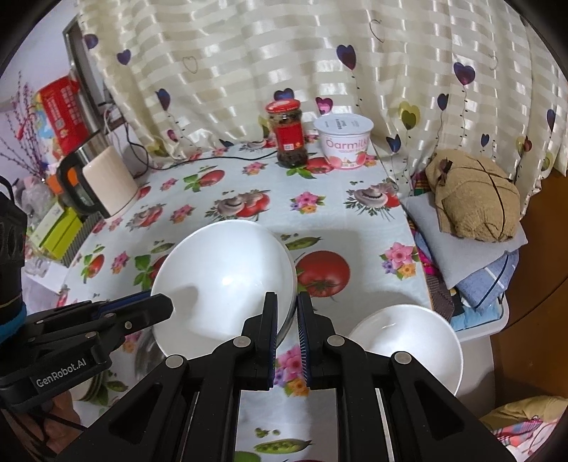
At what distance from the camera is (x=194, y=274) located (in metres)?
0.169

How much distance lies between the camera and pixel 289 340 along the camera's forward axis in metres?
0.218

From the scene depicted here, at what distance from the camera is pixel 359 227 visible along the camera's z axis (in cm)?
30.0

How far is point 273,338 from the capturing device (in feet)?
0.271

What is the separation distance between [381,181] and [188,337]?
14.63 inches

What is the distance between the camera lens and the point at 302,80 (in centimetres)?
38.4

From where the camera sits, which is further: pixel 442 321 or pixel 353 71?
pixel 353 71

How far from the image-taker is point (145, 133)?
46.2cm

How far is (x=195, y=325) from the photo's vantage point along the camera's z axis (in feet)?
0.508

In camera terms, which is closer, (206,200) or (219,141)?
(206,200)

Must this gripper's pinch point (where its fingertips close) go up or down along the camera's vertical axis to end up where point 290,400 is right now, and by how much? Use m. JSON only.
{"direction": "down", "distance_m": 0.121}

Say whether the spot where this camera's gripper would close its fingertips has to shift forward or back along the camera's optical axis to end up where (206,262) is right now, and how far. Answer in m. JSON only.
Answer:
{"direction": "forward", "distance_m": 0.042}

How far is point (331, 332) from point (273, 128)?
15.08 inches

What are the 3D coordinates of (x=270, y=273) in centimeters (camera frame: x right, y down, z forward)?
(-0.9, 2.3, 16.1)

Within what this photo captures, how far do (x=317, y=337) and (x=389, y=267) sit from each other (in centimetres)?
20.7

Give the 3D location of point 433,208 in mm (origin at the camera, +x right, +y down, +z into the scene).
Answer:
(387, -86, 461)

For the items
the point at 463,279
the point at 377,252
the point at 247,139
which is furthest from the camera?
the point at 247,139

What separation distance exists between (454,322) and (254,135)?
73.9 centimetres

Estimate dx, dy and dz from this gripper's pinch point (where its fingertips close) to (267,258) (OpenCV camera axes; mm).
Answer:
(-13, -24, 30)

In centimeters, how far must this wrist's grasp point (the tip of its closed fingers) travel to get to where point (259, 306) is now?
4.6

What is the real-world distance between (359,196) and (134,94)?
0.619 metres

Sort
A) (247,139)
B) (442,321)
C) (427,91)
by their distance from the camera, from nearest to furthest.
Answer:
(442,321) < (427,91) < (247,139)

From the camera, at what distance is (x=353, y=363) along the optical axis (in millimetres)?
64

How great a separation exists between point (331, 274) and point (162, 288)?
19.0 centimetres

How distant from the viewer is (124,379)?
20.1 centimetres

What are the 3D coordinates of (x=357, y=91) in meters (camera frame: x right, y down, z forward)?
(0.172, -0.348, 0.399)

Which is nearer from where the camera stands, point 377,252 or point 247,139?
point 377,252
